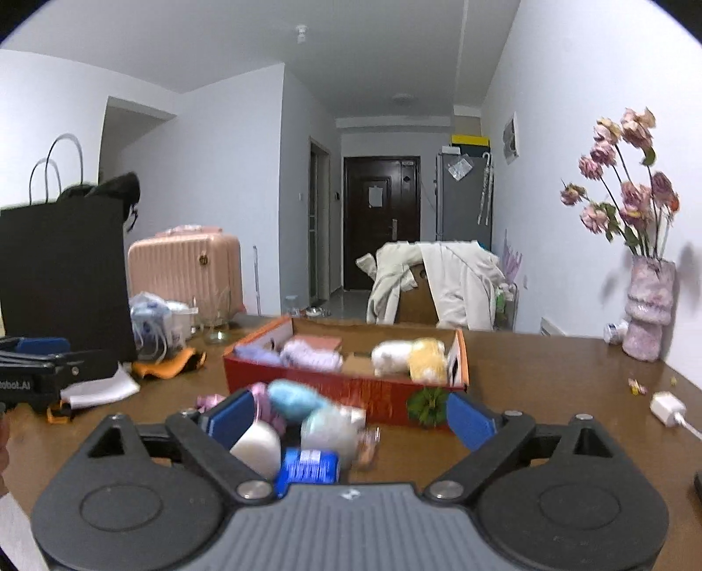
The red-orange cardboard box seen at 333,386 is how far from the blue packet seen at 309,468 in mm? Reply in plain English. Around 126 mm, point to point.
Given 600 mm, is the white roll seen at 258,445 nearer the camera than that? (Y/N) Y
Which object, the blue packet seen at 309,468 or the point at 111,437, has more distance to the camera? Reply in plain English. Looks like the blue packet seen at 309,468.
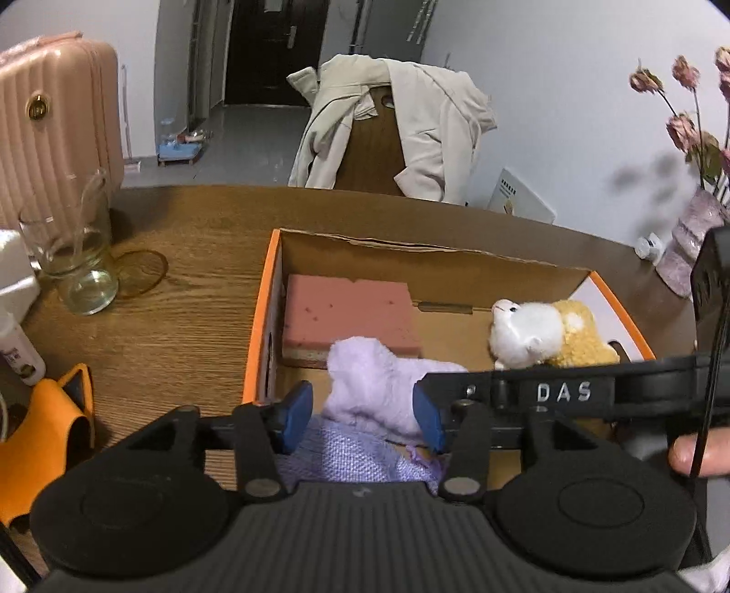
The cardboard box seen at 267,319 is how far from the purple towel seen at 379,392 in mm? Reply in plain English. Around 76 mm, point to point.
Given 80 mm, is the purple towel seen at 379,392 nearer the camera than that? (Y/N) N
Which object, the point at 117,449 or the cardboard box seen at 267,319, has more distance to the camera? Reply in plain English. Looks like the cardboard box seen at 267,319.
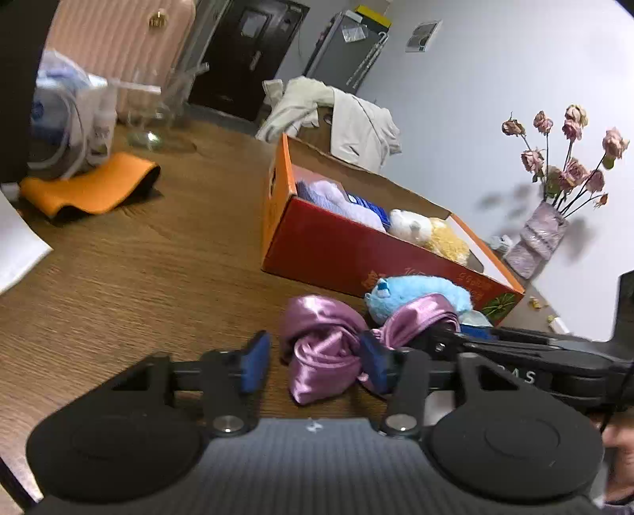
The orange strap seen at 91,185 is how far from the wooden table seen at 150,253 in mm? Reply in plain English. Around 105 mm, point to point.
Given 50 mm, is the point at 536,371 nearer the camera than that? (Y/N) N
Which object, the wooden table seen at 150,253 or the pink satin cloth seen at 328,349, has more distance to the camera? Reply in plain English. Looks like the wooden table.
